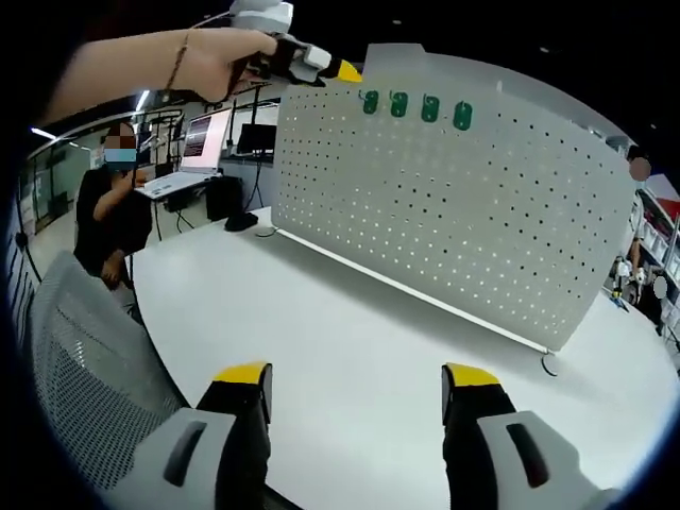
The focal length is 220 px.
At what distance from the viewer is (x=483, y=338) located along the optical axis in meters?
0.311

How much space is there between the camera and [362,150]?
35.4 cm

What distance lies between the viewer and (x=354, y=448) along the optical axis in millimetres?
158

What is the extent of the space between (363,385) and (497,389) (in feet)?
0.619

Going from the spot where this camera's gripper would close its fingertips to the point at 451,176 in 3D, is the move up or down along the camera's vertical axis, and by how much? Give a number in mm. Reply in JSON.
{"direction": "up", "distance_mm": 179}

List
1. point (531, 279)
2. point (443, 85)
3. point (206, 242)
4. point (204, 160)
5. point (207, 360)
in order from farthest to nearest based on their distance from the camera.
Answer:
point (204, 160)
point (206, 242)
point (531, 279)
point (443, 85)
point (207, 360)

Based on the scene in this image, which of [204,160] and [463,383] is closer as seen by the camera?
[463,383]

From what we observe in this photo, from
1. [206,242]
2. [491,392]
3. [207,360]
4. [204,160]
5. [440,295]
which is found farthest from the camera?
[204,160]

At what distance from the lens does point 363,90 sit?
30.7cm

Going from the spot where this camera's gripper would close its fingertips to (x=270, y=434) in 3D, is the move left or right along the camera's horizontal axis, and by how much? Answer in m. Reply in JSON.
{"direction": "left", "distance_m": 0.091}

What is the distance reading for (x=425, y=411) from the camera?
0.658 feet

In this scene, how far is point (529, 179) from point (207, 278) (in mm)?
541

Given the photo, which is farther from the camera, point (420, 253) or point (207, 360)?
point (420, 253)

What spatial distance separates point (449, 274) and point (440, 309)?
6.8 centimetres

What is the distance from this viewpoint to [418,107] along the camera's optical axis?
27.7 cm

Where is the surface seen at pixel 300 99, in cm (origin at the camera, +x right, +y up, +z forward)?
(-11.2, 34.3, 37.8)

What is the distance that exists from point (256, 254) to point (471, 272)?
0.411 m

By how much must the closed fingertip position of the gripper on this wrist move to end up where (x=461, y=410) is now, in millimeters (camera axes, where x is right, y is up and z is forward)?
(30, -1, -64)

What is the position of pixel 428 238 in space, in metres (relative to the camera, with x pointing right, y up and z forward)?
(0.122, 0.036, 0.348)

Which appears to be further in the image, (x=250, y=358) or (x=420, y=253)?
(x=420, y=253)

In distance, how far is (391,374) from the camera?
0.245 m

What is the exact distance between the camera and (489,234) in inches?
11.43

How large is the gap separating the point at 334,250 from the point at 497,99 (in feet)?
1.355

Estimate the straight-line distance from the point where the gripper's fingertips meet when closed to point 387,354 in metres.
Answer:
0.164

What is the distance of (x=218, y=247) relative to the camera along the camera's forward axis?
443 millimetres

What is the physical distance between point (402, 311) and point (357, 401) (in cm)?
17.6

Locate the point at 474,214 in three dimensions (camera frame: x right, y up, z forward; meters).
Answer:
(0.180, 0.069, 0.294)
